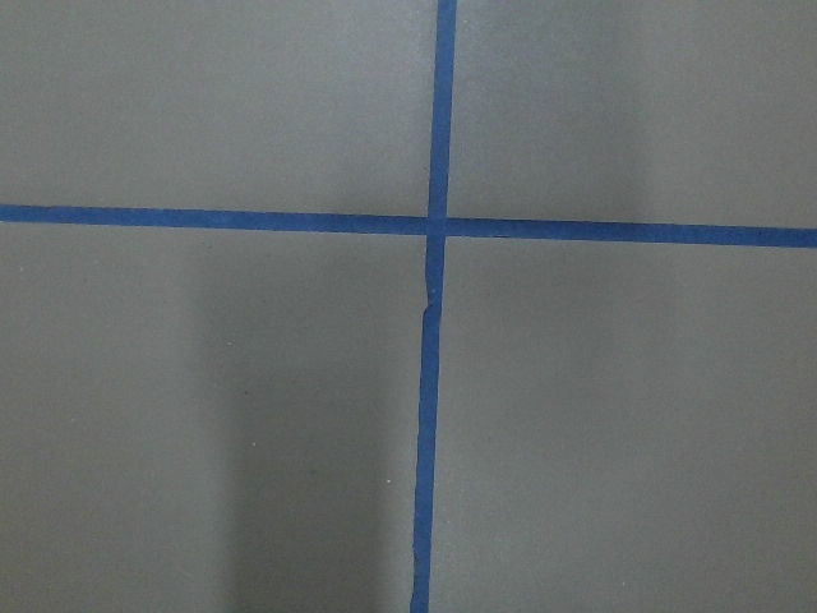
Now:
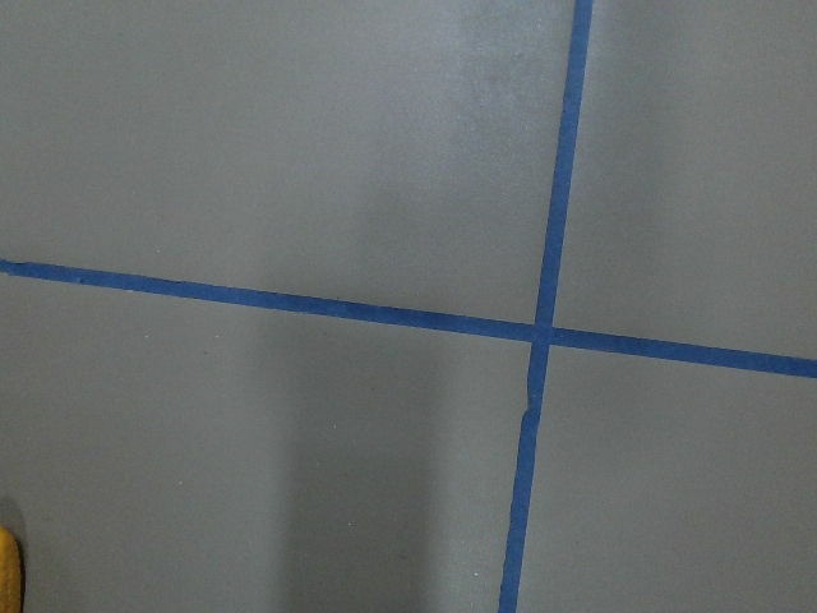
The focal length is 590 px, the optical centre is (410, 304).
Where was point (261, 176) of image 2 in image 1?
[128, 85]
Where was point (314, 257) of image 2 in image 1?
[193, 166]
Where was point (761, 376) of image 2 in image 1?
[663, 249]
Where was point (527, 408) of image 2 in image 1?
[428, 304]
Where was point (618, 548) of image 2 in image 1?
[531, 440]
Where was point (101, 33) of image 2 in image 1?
out of view
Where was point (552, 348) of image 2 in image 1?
[448, 239]
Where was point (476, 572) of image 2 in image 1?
[389, 479]
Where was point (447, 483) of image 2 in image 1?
[351, 390]
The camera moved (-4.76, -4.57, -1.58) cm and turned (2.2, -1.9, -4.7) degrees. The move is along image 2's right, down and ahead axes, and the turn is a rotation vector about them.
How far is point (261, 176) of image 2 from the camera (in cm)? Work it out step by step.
In image 1: (128, 85)
Lens distortion: small
Without the rotation = (128, 85) rotated by (-2.2, 1.9, 4.7) degrees = (173, 93)
Disparity in x = 173 - 261 = -88 px
Pixels from centre = 173 - 410 = -237 px
Depth = (focal length * move right - pixels from centre * move ahead) / disparity = (590 * (-4.76) - (-237) * (-1.58)) / (-88) = (-2808.4 - 374.46) / (-88) = -3182.86 / (-88) = 36.2 cm
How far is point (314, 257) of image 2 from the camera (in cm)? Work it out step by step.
In image 1: (193, 166)
Lens distortion: small
Without the rotation = (193, 166) rotated by (-2.2, 1.9, 4.7) degrees = (228, 175)
Disparity in x = 228 - 314 = -86 px
Pixels from centre = 228 - 410 = -182 px
Depth = (focal length * move right - pixels from centre * move ahead) / disparity = (590 * (-4.76) - (-182) * (-1.58)) / (-86) = (-2808.4 - 287.56) / (-86) = -3095.96 / (-86) = 36.0 cm
